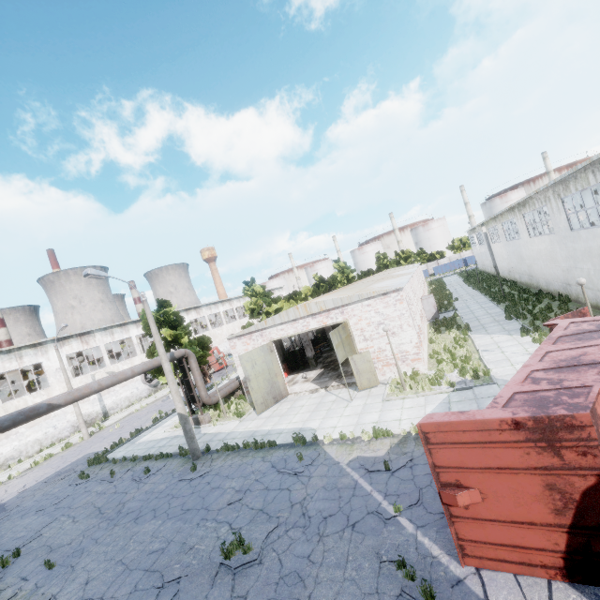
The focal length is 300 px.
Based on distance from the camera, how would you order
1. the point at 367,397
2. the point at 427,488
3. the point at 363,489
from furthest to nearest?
1. the point at 367,397
2. the point at 363,489
3. the point at 427,488

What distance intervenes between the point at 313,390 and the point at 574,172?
61.1 feet

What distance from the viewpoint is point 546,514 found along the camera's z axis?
5297mm

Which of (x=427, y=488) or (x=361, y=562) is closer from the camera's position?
(x=361, y=562)

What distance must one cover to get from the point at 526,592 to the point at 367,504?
3.95 m

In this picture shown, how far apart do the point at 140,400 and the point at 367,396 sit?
31.9 metres

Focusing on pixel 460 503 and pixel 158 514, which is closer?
pixel 460 503

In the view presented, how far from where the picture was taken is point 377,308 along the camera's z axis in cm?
1742

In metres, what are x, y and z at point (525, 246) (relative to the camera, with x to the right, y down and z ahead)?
(20.34, -4.86, 27.06)

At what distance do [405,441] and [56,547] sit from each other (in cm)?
1399

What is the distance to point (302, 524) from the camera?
8711 millimetres

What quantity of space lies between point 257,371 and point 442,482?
562 inches

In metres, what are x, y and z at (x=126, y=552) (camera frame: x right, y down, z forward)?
(-5.79, 8.42, 9.99)

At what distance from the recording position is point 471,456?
18.8 ft

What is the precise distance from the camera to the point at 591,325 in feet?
26.6

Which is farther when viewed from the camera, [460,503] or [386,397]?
[386,397]

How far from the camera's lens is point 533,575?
18.1 ft

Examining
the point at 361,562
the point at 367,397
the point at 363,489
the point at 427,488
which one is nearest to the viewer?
the point at 361,562

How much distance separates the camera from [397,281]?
20.9 meters

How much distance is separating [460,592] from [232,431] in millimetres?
13939

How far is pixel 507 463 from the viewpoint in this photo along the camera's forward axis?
5.45 meters

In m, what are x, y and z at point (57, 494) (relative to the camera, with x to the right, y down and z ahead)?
(-13.48, 10.82, 16.69)

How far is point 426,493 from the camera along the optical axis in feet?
27.4
